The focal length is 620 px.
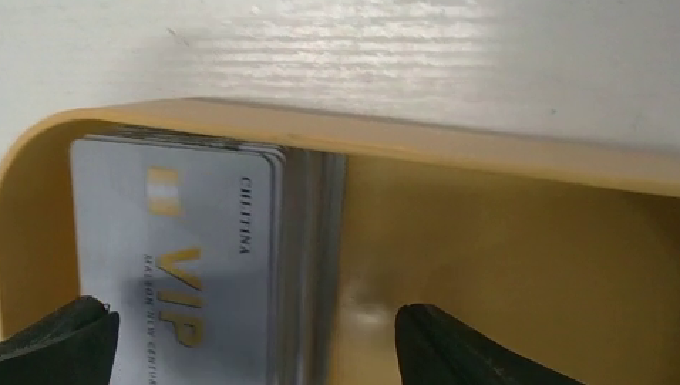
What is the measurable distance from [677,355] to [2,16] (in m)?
0.210

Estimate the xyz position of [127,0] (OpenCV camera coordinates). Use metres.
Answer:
(-0.061, -0.055, 0.172)

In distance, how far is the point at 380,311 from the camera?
0.555ft

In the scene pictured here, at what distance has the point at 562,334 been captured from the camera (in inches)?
6.18

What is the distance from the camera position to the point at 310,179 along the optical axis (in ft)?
0.492

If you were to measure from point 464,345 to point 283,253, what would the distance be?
4.8 centimetres

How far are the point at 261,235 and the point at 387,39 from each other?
0.058 metres

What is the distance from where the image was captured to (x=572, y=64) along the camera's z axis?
0.146 metres

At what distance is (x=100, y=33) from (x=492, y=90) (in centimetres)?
11.1

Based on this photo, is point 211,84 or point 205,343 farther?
point 211,84

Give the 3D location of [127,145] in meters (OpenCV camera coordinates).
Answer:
(-0.050, -0.011, 0.141)

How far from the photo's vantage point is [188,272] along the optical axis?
14.4 centimetres

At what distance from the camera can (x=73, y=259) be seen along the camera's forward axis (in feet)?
0.561

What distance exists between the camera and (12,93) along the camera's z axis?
0.190m

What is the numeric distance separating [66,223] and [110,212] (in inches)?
1.19

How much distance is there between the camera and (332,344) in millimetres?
175

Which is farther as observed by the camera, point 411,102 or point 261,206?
point 411,102

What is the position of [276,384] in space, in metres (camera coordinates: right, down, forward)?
(-0.016, 0.047, 0.147)

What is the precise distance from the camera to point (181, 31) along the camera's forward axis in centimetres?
17.0

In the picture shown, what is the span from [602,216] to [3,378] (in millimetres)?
129

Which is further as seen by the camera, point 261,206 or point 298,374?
point 298,374
